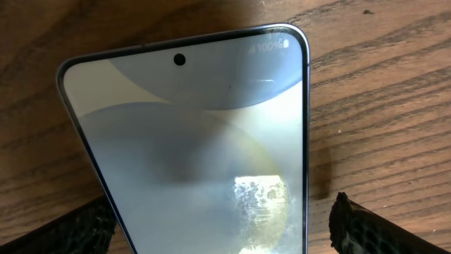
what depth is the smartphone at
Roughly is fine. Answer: 8 cm, roughly.
